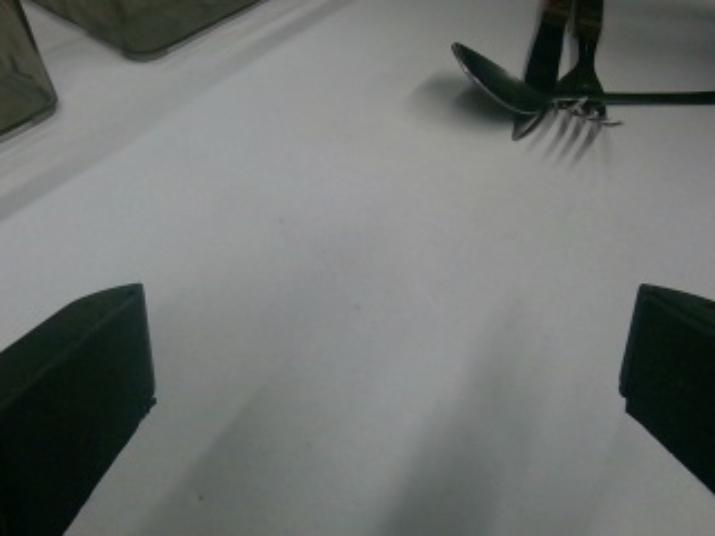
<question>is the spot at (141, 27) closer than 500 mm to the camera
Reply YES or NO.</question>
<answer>YES</answer>
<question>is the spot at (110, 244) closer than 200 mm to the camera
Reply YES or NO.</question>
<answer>YES</answer>
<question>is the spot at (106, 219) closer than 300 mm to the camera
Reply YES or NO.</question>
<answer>YES</answer>
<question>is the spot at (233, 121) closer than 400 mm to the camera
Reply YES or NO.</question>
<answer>YES</answer>
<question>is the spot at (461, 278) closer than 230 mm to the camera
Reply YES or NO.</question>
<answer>YES</answer>
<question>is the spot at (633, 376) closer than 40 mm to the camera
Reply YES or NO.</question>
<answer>NO</answer>
